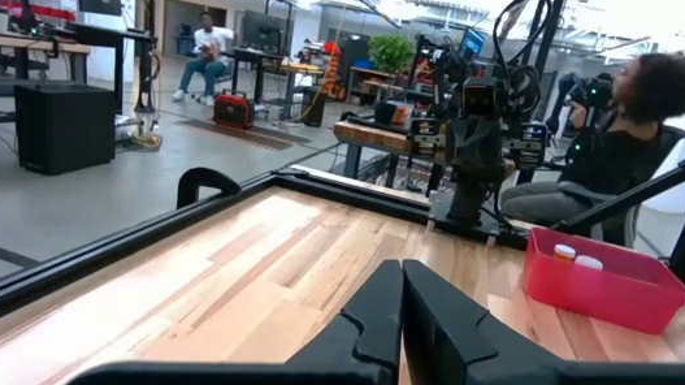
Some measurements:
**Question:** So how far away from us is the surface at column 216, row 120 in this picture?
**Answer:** 5.50 m

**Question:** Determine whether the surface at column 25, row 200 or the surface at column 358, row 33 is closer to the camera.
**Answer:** The surface at column 25, row 200

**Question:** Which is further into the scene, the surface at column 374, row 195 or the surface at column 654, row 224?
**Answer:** The surface at column 654, row 224

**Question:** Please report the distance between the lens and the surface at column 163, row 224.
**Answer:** 0.55 m

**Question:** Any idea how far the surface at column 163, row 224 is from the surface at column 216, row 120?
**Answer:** 5.22 m

